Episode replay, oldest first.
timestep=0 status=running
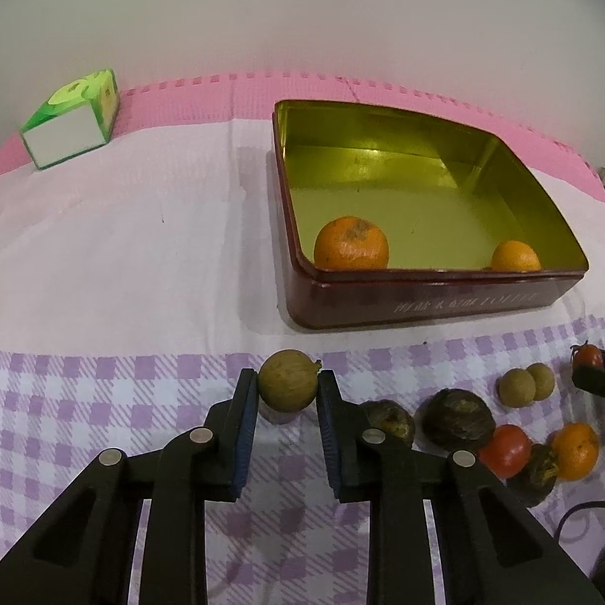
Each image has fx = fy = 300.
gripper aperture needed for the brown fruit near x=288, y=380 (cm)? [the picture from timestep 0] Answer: 2.3 centimeters
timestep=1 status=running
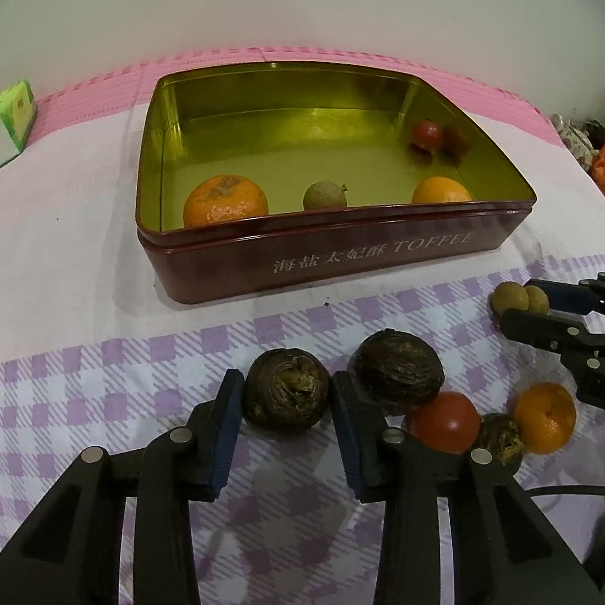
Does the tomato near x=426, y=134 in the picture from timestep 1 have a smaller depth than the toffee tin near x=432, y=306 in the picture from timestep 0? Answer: nope
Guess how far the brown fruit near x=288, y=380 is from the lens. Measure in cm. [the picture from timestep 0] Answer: 10.8 centimeters
